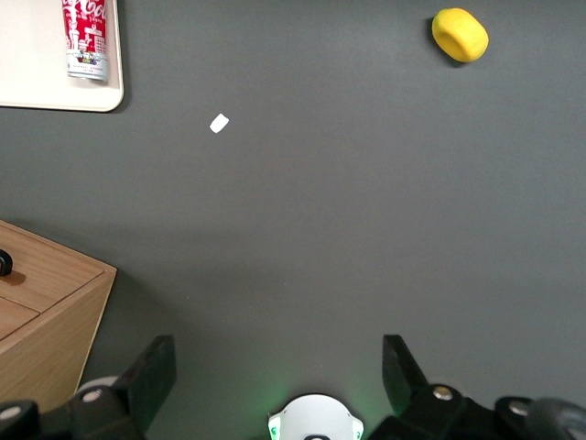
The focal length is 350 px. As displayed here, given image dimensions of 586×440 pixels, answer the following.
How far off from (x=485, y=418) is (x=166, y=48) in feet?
1.937

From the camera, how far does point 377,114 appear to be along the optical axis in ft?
1.798

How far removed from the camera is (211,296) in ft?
2.072

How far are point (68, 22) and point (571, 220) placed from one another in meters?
0.832

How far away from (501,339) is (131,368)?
2.320ft

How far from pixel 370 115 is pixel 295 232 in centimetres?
22.3

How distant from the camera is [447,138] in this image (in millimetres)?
556

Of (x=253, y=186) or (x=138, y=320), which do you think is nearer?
(x=253, y=186)

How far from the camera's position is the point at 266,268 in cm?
61.6

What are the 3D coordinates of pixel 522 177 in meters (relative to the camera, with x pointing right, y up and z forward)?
(0.367, 0.070, 0.570)

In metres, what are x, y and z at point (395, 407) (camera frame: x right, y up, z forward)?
(0.033, -0.063, 0.117)

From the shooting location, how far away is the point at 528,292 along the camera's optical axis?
0.622m

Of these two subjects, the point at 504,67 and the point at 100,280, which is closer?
the point at 504,67

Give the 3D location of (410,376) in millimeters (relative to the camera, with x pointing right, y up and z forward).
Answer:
(35, -48, 107)

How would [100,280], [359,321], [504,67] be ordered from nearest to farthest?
[504,67]
[100,280]
[359,321]

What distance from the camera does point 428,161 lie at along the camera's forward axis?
566mm

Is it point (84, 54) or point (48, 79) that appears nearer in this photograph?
point (84, 54)

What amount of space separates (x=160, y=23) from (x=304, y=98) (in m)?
0.240

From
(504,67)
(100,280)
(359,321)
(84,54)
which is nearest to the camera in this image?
(84,54)

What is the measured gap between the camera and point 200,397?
0.688 m

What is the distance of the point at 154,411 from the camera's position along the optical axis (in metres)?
0.122

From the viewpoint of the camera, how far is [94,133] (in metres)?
0.562

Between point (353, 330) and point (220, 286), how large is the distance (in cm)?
25.5
